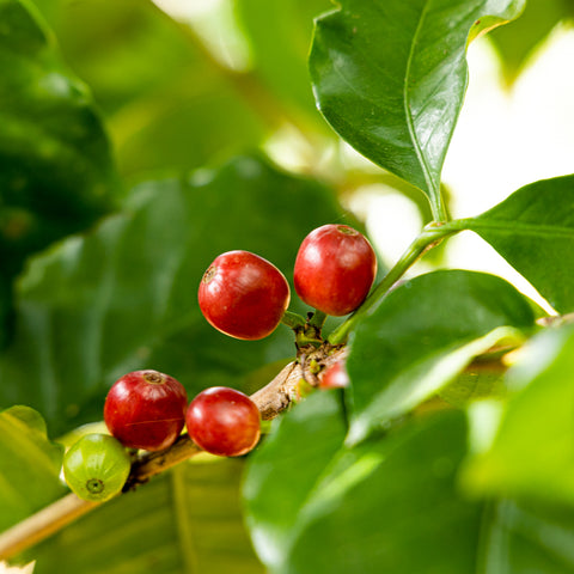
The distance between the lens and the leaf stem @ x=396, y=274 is 16 cm.
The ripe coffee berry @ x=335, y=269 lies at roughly 16 cm from the camera.
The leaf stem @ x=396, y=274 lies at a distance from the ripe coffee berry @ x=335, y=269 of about 1 cm.
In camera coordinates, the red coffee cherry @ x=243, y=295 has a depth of 16 cm.
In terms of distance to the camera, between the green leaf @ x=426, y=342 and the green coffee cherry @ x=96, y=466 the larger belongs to the green coffee cherry.
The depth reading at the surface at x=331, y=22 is 17 cm.
